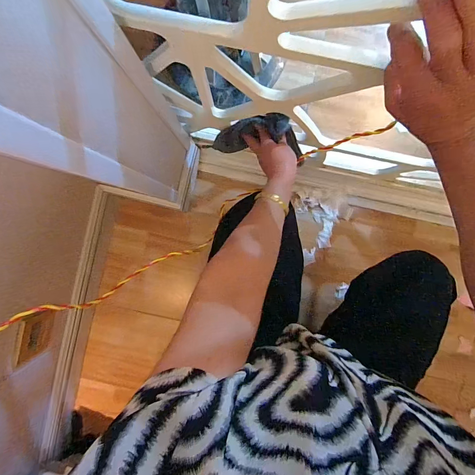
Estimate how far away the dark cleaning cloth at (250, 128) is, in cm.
58.4
